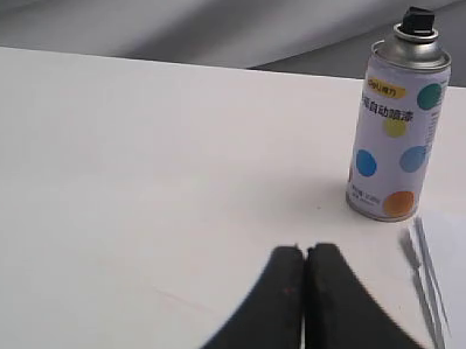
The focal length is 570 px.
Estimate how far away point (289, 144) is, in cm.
54.8
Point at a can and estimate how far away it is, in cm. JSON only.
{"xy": [398, 125], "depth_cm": 41.3}
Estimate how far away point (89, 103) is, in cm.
58.8
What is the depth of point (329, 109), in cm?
62.0
